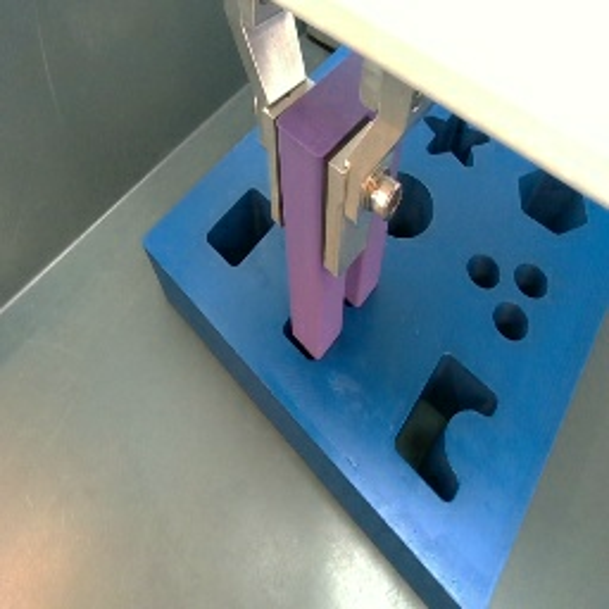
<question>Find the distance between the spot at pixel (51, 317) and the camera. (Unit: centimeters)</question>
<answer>27.0 centimeters</answer>
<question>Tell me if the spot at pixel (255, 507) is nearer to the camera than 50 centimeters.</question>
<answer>yes</answer>
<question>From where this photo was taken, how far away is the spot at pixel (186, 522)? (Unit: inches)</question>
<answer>8.3 inches</answer>
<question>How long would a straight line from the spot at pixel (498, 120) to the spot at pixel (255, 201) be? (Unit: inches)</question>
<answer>7.7 inches</answer>
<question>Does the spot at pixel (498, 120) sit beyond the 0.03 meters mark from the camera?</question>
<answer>yes</answer>
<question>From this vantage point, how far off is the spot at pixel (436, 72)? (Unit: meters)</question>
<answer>0.069 meters</answer>
